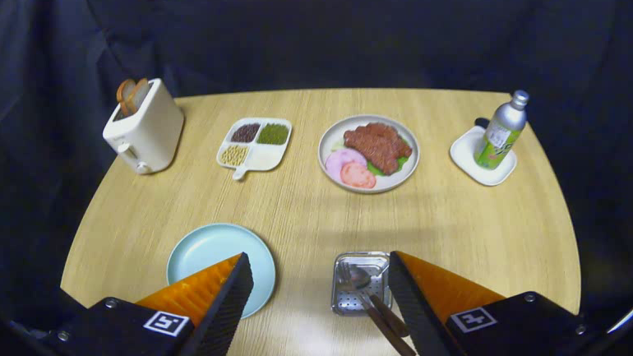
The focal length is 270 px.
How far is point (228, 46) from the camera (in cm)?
75.1
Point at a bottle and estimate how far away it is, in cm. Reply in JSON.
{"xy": [507, 122], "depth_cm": 35.8}
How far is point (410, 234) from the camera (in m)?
0.405
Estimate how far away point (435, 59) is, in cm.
66.8
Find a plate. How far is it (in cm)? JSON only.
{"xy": [332, 141], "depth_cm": 55.9}
